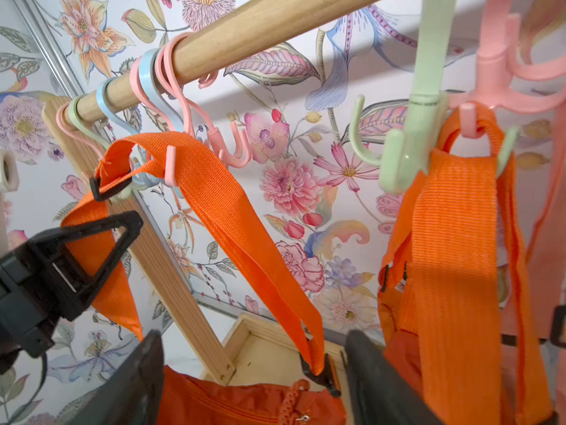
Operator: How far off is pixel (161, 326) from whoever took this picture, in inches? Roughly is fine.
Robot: About 34 inches.
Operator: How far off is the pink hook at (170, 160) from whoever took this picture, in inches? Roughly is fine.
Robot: About 7 inches.
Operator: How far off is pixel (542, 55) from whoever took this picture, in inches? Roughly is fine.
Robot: About 10 inches.
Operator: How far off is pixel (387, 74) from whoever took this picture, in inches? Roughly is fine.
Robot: About 13 inches.
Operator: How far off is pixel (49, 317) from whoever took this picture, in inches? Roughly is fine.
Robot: About 8 inches.
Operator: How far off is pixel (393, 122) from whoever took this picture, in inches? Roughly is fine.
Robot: About 14 inches.
